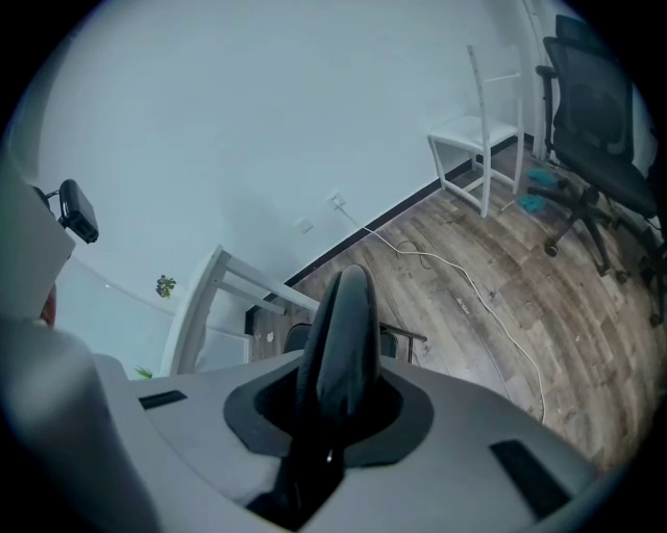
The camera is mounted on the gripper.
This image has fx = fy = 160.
Question: Is the spot at pixel <217, 257> further back in the scene than the spot at pixel <429, 263>? Yes or no?
Answer: No

Question: Determine the additional camera distance of the spot at pixel <307, 236> over the spot at pixel <474, 314>. [cm] Just the number.
Answer: 48.3

Question: What's the z-distance of the spot at pixel <426, 325> from the camera, in cm? Just the number.
Answer: 67.9

Question: Does the gap between the lens and the spot at pixel <225, 178> exceed 29 centimetres? Yes or no?
Answer: Yes

